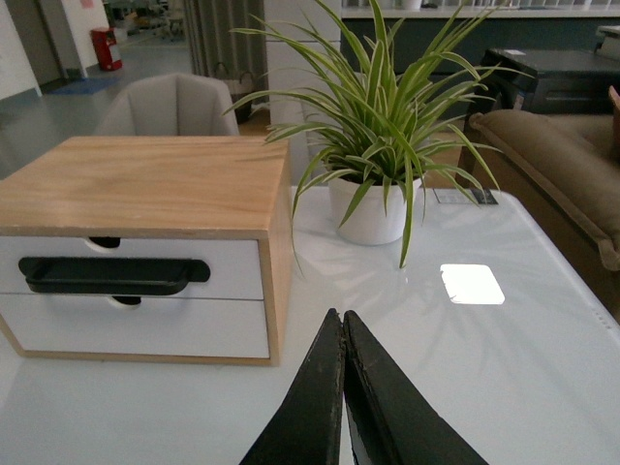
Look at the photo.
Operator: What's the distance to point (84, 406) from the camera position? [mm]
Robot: 450
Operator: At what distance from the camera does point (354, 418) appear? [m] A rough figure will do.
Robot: 0.08
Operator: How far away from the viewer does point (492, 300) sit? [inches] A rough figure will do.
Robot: 24
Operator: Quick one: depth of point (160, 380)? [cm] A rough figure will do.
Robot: 48
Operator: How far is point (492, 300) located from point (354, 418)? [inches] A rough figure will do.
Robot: 23
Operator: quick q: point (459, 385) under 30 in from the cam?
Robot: Yep
